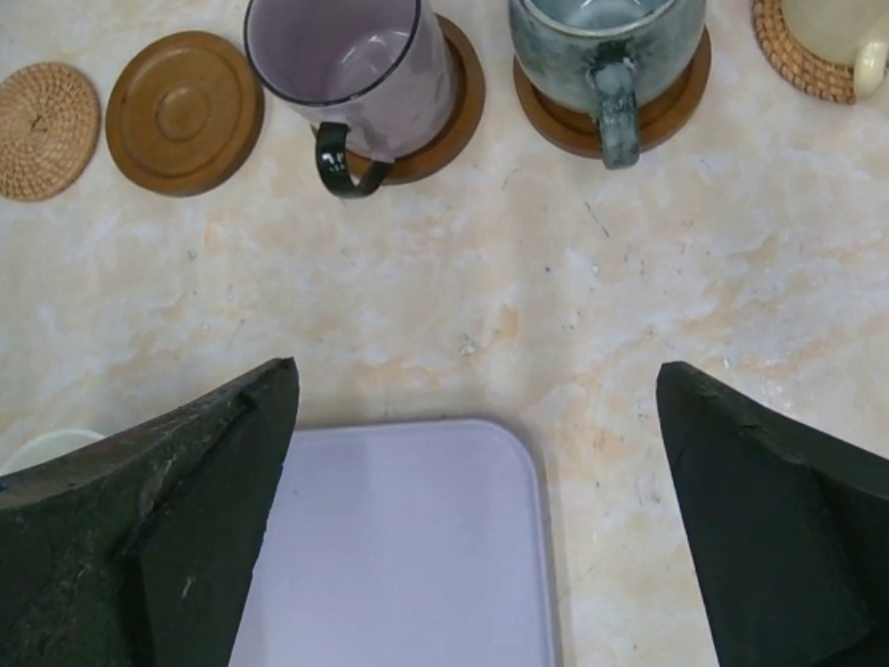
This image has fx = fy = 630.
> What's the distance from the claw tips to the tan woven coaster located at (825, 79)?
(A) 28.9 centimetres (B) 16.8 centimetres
A
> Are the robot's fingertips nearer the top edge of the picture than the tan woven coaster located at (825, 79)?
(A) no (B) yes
A
